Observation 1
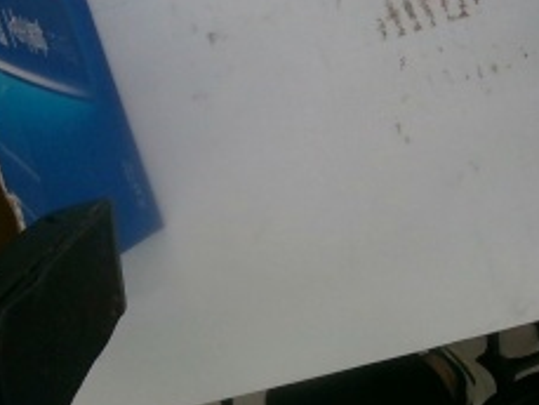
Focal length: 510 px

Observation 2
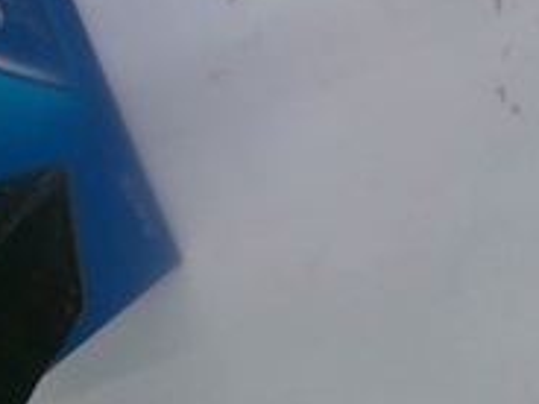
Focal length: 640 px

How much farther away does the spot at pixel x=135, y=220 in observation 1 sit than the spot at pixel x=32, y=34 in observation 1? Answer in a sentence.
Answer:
The depth of the spot at pixel x=135, y=220 in observation 1 minus the depth of the spot at pixel x=32, y=34 in observation 1 comes out to 0.065 m.
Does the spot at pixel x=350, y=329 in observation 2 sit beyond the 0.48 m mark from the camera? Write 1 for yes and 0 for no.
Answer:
0
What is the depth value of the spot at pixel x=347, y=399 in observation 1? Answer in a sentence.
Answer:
The camera is separated from the spot at pixel x=347, y=399 in observation 1 by 0.487 m.
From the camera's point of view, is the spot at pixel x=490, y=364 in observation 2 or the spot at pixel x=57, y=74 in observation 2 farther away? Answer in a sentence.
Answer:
Of the spot at pixel x=57, y=74 in observation 2 and the spot at pixel x=490, y=364 in observation 2, the one sitting further away is the spot at pixel x=490, y=364 in observation 2.
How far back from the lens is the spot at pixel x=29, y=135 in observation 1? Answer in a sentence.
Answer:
The spot at pixel x=29, y=135 in observation 1 is at a depth of 0.235 m.
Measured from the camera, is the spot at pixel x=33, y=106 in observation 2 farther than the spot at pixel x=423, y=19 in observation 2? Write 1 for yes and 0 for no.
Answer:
0
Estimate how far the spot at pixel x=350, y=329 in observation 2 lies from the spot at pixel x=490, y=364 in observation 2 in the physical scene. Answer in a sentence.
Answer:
The Euclidean distance from the spot at pixel x=490, y=364 in observation 2 to the spot at pixel x=350, y=329 in observation 2 measures 0.073 m.
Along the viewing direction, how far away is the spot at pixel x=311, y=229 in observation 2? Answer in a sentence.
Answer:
The estimated depth of the spot at pixel x=311, y=229 in observation 2 from the camera is 0.324 m.
